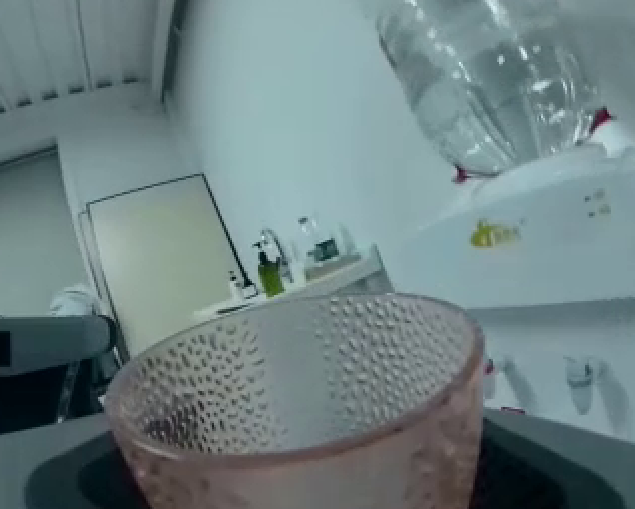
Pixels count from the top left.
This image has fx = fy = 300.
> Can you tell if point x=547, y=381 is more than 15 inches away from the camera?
no
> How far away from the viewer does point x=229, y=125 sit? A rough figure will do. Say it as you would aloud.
sixty-one inches
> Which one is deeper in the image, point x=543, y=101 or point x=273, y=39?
point x=273, y=39
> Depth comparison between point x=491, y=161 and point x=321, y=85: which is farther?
point x=321, y=85
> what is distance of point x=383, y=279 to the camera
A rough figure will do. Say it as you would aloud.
thirty-seven inches
